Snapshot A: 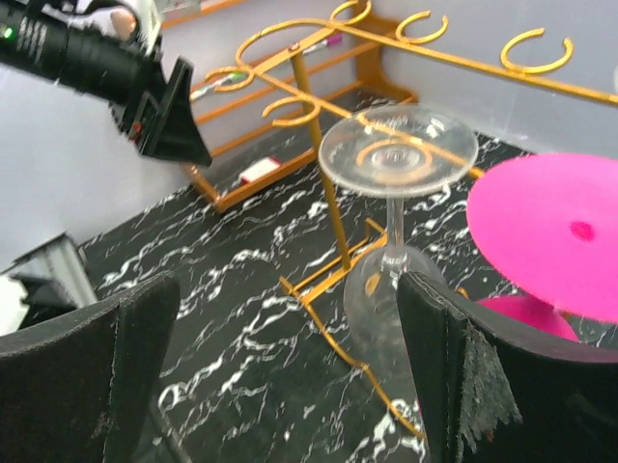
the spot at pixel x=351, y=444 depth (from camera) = 394 millimeters
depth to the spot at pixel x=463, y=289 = 495 millimeters
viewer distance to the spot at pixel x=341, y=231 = 443 millimeters
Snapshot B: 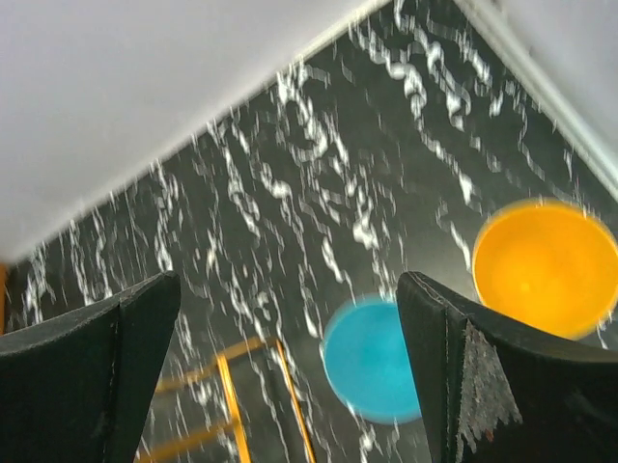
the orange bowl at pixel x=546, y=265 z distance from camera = 308 millimeters
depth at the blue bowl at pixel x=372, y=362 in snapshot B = 314 millimeters
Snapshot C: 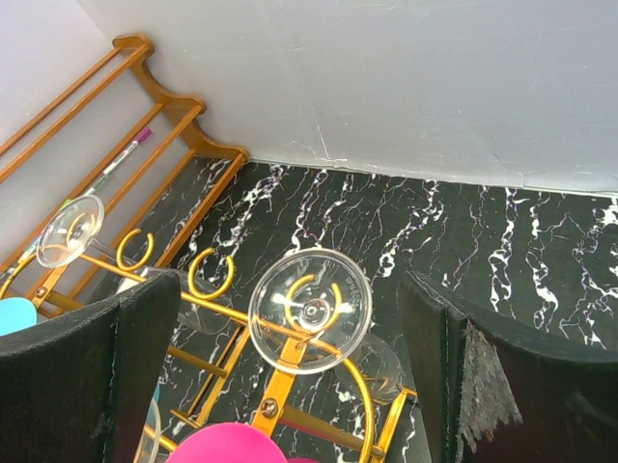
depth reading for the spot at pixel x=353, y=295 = 198 millimeters
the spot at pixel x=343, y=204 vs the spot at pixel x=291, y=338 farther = The spot at pixel x=343, y=204
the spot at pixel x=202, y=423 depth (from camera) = 496 millimeters
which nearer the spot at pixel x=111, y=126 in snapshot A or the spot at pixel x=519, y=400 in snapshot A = The spot at pixel x=519, y=400 in snapshot A
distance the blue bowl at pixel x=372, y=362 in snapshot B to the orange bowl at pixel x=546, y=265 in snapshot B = 163 millimeters
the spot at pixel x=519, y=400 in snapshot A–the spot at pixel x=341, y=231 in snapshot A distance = 376 millimeters
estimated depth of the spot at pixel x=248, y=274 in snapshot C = 670 millimeters
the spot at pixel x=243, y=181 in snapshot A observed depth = 712 millimeters
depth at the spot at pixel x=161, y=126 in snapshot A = 363 millimeters
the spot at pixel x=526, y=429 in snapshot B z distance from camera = 68 millimeters
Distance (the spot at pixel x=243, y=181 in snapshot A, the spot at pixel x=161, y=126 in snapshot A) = 350 millimeters
